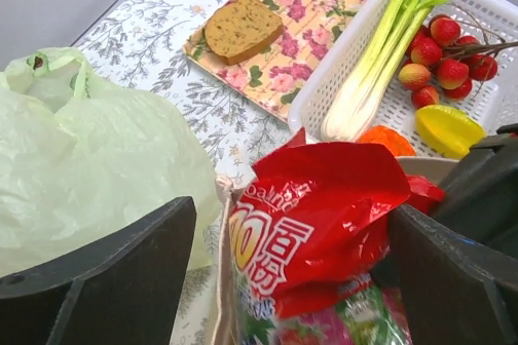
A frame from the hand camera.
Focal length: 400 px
Operator: If the pale green plastic bag at (x=78, y=153) were pushed directly away from the centre of the photo, which way would it move in the image, left or right?
Robot: left
Operator: Rotating the image by a full turn, which half holds the pale green plastic bag at (x=78, y=153), left or right?
Robot: left
